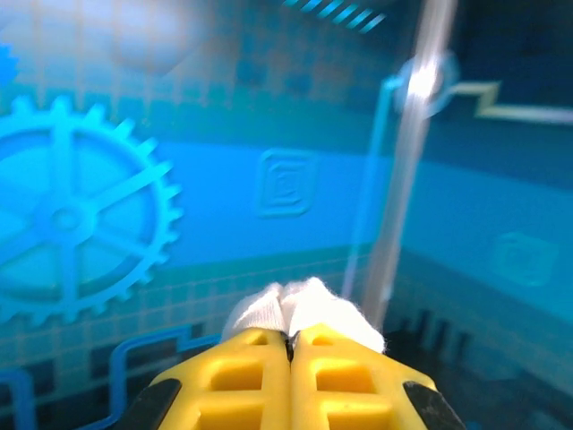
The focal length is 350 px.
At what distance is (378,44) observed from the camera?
61.4 cm

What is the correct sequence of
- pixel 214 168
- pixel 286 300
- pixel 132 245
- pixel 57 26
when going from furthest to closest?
pixel 214 168 > pixel 132 245 > pixel 57 26 > pixel 286 300

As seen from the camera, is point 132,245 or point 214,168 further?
point 214,168

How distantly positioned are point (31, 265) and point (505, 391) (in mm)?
758

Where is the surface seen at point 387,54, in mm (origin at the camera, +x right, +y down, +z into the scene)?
(184, -292, 632)

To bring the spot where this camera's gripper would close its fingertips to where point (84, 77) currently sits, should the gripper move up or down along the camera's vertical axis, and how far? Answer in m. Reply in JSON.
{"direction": "up", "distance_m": 0.191}

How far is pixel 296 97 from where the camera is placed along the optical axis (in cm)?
55.7

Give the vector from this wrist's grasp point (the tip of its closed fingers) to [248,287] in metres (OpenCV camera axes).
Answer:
(-0.069, 0.095, 0.527)

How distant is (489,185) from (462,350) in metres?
0.317

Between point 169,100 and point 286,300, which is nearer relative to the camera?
point 286,300

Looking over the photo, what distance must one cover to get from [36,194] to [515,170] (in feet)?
2.251

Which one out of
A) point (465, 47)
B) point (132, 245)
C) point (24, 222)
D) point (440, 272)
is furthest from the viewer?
point (440, 272)

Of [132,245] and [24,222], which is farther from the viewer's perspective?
[132,245]

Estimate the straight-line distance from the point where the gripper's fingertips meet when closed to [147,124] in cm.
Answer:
42.4

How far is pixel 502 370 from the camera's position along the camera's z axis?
1.980 ft

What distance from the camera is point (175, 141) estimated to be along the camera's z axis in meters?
0.472

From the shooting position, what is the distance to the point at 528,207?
552 millimetres

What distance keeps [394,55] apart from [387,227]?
0.345m

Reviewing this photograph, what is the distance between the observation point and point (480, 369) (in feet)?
2.085

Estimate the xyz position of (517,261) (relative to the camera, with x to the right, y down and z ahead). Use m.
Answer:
(0.383, 0.077, 0.570)

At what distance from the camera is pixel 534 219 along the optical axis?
54.5 centimetres

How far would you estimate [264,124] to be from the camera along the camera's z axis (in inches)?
21.26

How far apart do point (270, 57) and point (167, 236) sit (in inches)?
11.90

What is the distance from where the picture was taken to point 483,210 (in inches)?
23.97

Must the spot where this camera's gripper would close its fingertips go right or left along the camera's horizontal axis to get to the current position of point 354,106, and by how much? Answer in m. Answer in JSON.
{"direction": "right", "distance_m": 0.121}

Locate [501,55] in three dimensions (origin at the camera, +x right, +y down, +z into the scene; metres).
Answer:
(0.355, -0.261, 0.567)

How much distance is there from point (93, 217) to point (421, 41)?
2.085 feet
